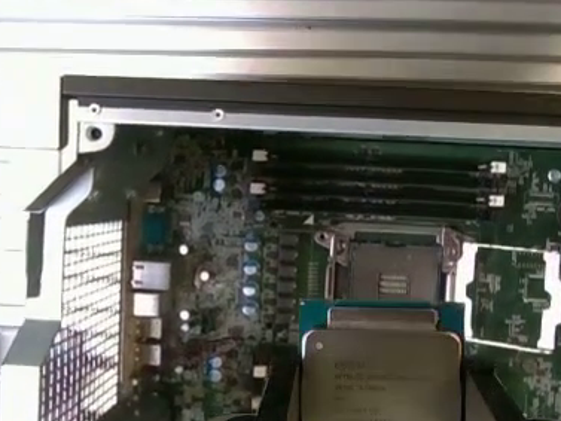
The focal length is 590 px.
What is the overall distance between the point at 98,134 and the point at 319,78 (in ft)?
0.620

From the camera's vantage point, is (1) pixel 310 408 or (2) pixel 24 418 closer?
(1) pixel 310 408

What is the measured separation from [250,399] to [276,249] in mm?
101

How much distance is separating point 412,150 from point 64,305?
22.2cm

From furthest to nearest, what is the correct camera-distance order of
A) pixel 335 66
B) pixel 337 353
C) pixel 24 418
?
pixel 335 66 > pixel 24 418 > pixel 337 353

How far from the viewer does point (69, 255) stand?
295mm

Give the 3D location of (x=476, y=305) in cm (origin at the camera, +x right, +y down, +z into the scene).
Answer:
(12.7, 6.1, 36.9)

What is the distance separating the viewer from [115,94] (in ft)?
0.790

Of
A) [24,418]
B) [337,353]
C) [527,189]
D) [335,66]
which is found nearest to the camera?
[337,353]

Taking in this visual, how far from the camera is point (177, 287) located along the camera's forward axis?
0.385 m

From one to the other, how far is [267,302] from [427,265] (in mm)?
107

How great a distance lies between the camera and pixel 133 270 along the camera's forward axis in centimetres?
36.8

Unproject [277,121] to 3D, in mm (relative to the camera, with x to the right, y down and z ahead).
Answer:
(-1, -35, 233)

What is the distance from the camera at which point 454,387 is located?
0.154m

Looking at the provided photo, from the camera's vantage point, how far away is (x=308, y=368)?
0.160 metres

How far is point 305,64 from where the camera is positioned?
1.313ft

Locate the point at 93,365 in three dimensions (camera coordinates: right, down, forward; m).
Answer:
(-0.098, 0.082, 0.320)

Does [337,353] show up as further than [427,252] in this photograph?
No

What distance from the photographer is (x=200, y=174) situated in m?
0.392

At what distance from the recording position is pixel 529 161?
0.362 m

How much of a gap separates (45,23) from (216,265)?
8.32 inches

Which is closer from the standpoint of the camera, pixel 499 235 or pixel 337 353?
pixel 337 353

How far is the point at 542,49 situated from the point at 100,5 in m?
0.305
